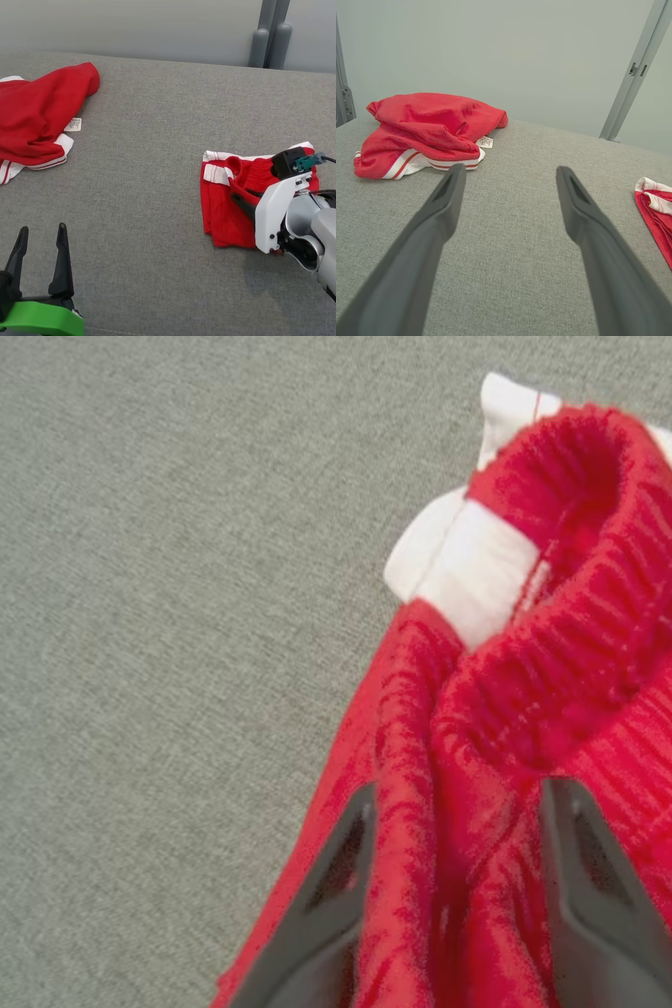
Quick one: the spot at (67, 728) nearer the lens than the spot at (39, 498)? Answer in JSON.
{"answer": true}
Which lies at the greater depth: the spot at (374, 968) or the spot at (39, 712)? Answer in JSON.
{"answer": "spot at (39, 712)"}
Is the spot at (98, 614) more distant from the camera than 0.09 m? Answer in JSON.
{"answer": true}
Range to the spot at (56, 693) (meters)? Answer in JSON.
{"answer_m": 0.203}
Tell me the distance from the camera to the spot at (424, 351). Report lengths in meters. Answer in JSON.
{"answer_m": 0.203}
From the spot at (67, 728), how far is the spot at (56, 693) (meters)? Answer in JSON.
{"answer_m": 0.011}
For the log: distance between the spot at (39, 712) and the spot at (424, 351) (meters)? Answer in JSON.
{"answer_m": 0.136}
